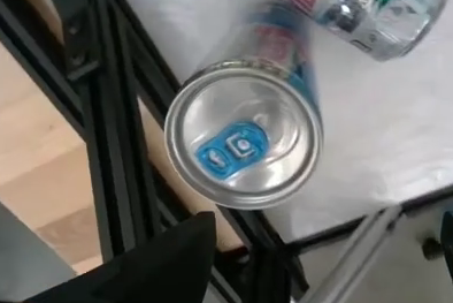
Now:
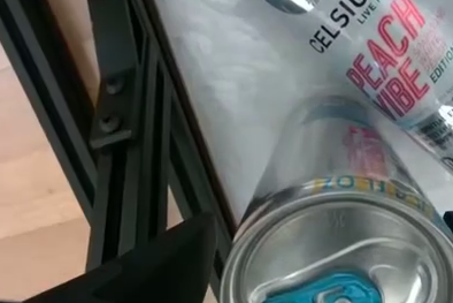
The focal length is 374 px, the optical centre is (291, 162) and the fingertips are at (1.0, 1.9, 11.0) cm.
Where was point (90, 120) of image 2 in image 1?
[63, 59]
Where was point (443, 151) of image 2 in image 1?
[349, 35]
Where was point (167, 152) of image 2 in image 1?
[132, 74]
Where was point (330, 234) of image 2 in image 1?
[228, 99]
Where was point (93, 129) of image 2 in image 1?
[67, 66]
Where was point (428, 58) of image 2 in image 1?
out of view
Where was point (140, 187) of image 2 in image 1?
[116, 109]
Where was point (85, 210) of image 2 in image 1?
[80, 133]
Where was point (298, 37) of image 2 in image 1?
out of view
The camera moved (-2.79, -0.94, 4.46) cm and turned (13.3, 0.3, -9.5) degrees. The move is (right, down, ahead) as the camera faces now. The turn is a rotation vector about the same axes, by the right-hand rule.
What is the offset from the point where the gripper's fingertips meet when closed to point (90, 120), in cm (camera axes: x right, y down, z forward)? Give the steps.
Same point in image 1: (63, 59)
Lens distortion: small
Without the rotation = (63, 59) rotated by (-13.3, -0.3, 9.5) degrees = (83, 113)
Shift in x = 83 - 90 = -7 px, too small to triangulate
Estimated depth ≈ 20.0 cm
Right of the camera ≈ -10.9 cm
Down from the camera ≈ -2.3 cm
Offset = (right, down, depth) - fingertips = (-10.9, -2.3, 20.0) - (1.0, 1.9, 11.0) = (-11.9, -4.2, 9.0) cm
Between the fingers? no
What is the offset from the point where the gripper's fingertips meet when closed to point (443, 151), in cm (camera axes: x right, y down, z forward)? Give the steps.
Same point in image 1: (349, 35)
Lens distortion: small
Without the rotation = (349, 35) rotated by (-13.3, -0.3, 9.5) degrees = (357, 136)
Shift in x = 357 - 443 = -86 px
Pixels from centre = 357 - 291 = 66 px
Depth = (focal length * move right - pixels from centre * move ahead) / shift = (374 * (-2.79) - 66 * 4.46) / (-86) = (-1043.46 - 294.36) / (-86) = -1337.82 / (-86) = 15.6 cm
Right of the camera = (x - centre x) * depth / focal length = (443 - 291) * 15.6 / 374 = 6.3 cm
Down from the camera = (y - centre y) * depth / focal length = (151 - 162) * 15.6 / 374 = -0.5 cm
Offset = (right, down, depth) - fingertips = (6.3, -0.5, 15.6) - (1.0, 1.9, 11.0) = (5.3, -2.4, 4.6) cm
Between the fingers? no
